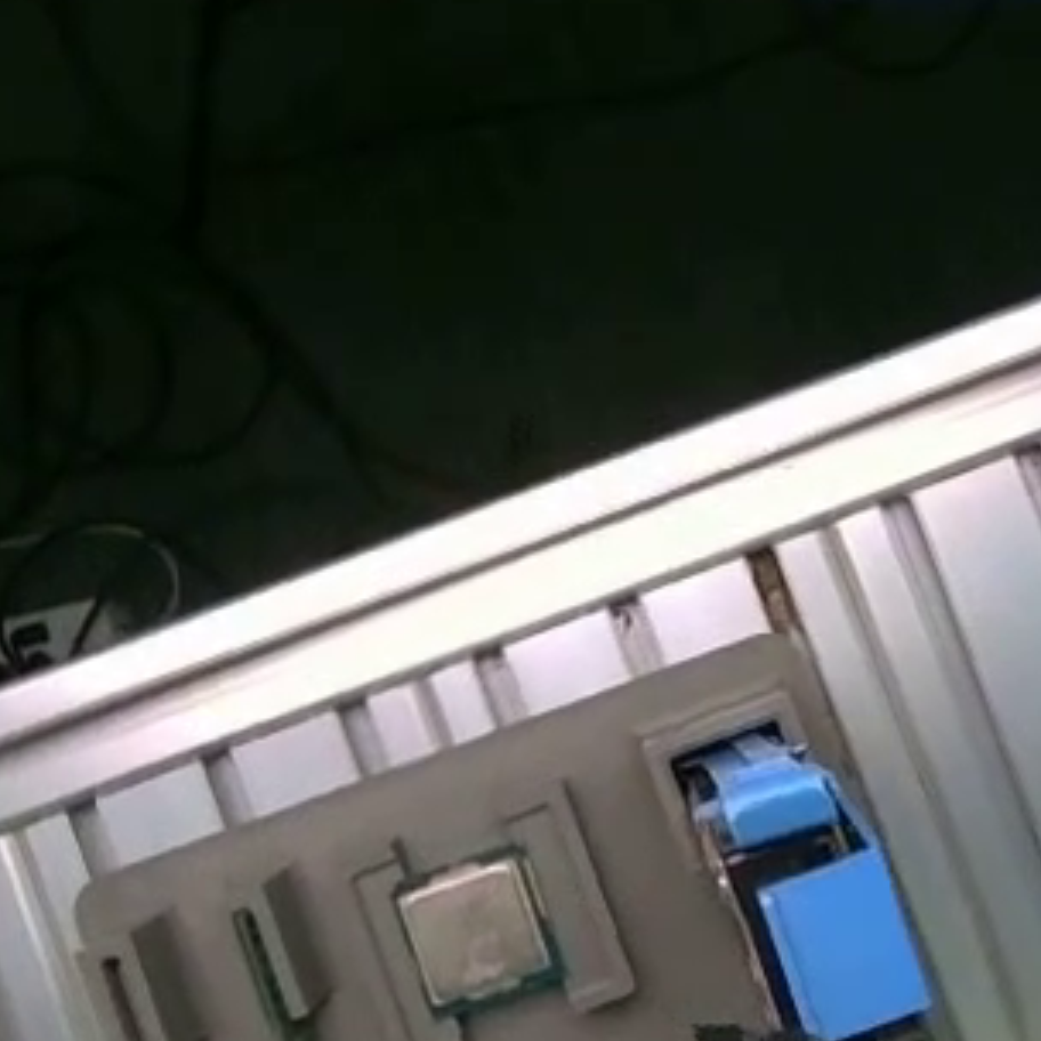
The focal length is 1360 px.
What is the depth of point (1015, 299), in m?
1.209
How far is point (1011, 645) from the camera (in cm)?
37.1
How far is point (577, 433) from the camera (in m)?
1.205
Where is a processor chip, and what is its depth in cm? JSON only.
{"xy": [470, 919], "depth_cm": 34.7}
